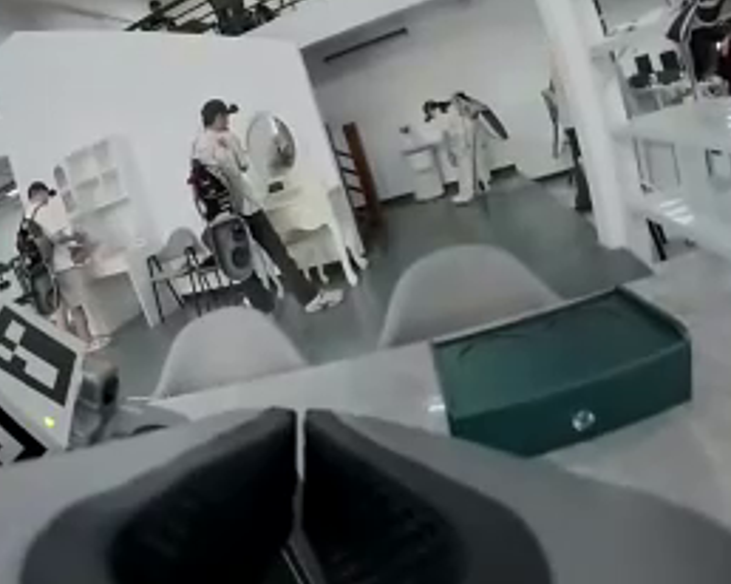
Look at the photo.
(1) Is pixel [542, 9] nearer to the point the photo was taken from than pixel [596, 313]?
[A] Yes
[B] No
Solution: [B]
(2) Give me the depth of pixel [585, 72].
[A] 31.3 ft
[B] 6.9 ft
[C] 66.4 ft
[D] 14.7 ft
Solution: [B]
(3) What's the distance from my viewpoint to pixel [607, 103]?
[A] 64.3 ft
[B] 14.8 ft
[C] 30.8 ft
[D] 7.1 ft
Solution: [D]
